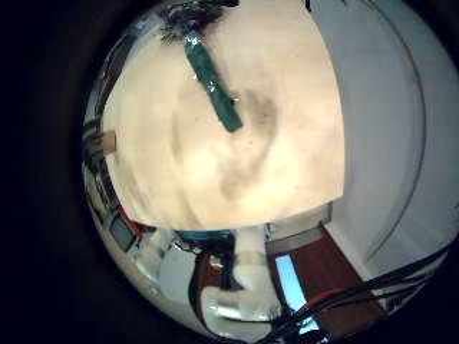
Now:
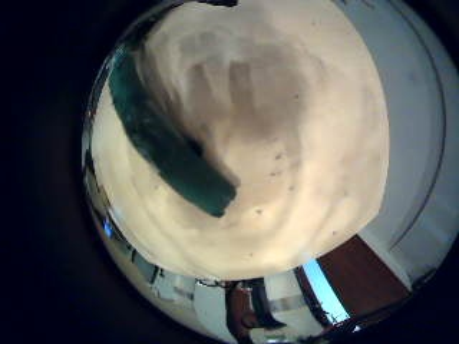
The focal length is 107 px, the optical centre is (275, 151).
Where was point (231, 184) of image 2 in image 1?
[243, 123]
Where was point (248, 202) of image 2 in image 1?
[245, 135]
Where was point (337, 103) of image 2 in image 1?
[298, 99]
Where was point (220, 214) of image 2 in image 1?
[232, 130]
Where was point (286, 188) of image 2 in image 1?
[266, 132]
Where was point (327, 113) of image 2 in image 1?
[292, 103]
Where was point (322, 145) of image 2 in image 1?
[287, 116]
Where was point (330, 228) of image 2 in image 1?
[292, 178]
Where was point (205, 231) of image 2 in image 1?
[216, 152]
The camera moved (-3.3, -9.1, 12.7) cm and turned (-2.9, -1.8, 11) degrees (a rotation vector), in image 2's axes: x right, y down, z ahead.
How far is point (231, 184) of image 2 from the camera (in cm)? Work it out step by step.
Same point in image 1: (243, 123)
Lens distortion: small
Without the rotation = (243, 123) rotated by (2.9, 1.8, -11) degrees = (241, 124)
Parallax in y = 124 - 184 = -60 px
Pixels from centre = 124 - 151 = -27 px
Depth = (focal length × move down - pixels from centre × move ahead) / parallax = (107 × (-9.1) - (-27) × 12.7) / (-60) = (-973.7 - (-342.9)) / (-60) = -630.8 / (-60) = 10.5 cm
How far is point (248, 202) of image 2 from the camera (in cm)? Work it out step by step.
Same point in image 1: (245, 135)
Lens distortion: small
Without the rotation = (245, 135) rotated by (2.9, 1.8, -11) degrees = (245, 135)
Parallax in y = 135 - 202 = -67 px
Pixels from centre = 135 - 151 = -16 px
Depth = (focal length × move down - pixels from centre × move ahead) / parallax = (107 × (-9.1) - (-16) × 12.7) / (-67) = (-973.7 - (-203.2)) / (-67) = -770.5 / (-67) = 11.5 cm
